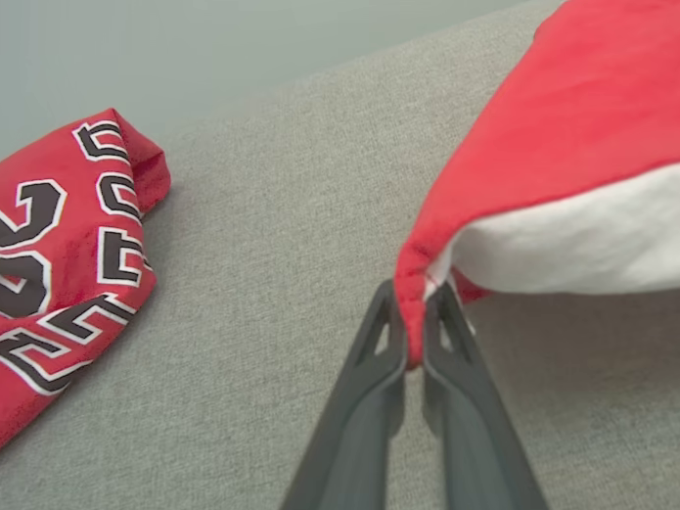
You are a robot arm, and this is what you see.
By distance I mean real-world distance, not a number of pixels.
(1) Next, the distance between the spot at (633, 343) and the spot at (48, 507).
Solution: 24 cm
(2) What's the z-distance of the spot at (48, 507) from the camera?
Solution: 20 cm
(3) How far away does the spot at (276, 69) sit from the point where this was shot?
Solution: 68 cm
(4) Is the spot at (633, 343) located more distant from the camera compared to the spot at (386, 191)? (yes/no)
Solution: No
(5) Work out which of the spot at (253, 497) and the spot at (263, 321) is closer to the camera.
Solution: The spot at (253, 497)
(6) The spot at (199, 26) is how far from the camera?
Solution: 63 cm
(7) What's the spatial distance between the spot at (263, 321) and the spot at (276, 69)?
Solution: 54 cm
